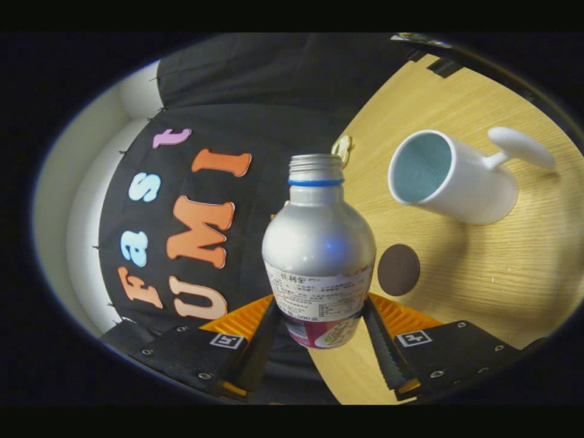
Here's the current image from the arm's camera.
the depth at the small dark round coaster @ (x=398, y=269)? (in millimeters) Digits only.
207

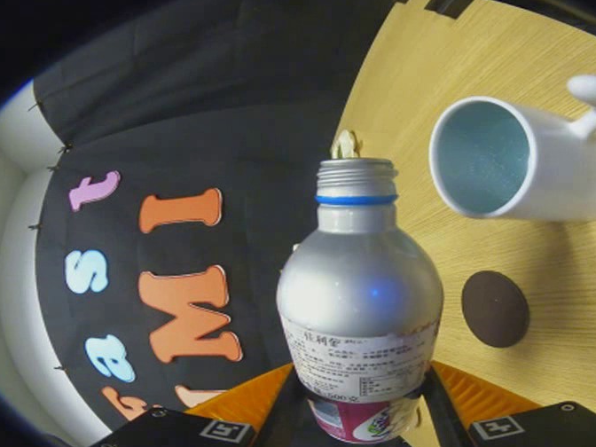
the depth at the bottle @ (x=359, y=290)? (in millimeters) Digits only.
84

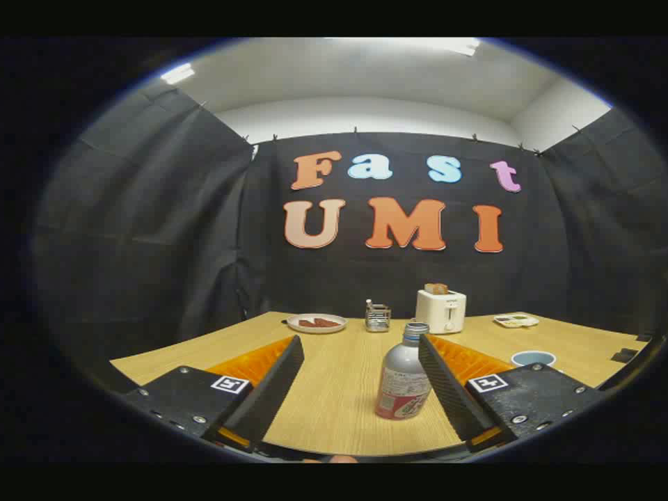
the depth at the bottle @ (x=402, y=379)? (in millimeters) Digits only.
204

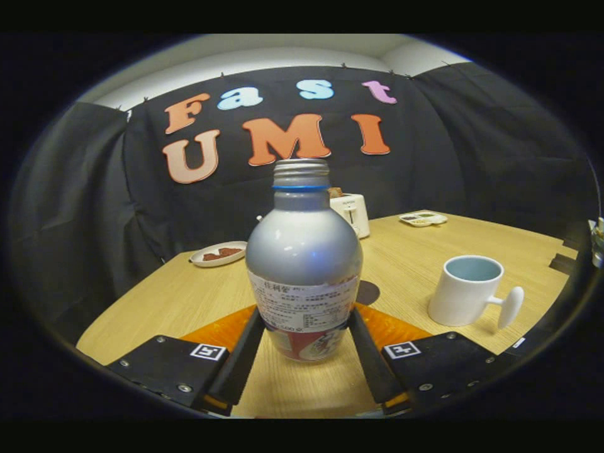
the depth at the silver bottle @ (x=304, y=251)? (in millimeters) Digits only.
88

